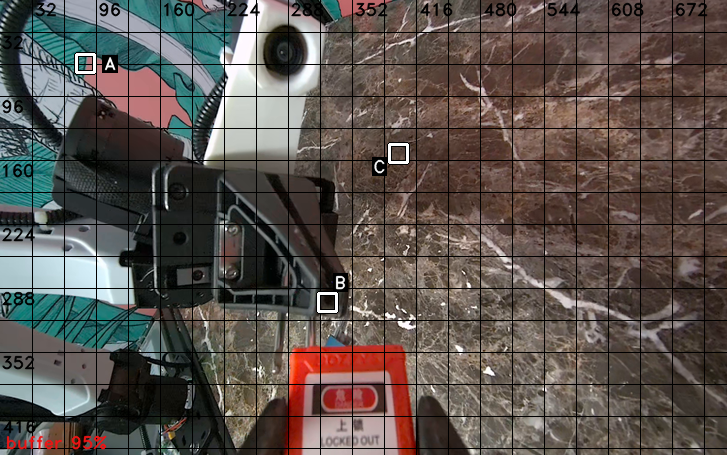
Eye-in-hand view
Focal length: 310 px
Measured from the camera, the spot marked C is 415 millimetres away.
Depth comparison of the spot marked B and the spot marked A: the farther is the spot marked A.
